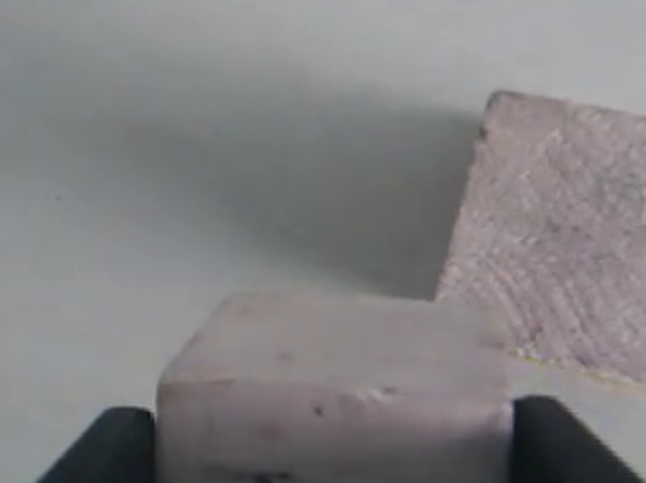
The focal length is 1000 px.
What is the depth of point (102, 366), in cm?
43.1
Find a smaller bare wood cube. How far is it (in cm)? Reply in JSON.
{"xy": [602, 224], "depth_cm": 18.6}
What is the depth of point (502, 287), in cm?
19.1
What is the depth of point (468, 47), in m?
0.388
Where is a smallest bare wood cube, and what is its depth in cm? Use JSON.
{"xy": [336, 427], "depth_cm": 10.4}
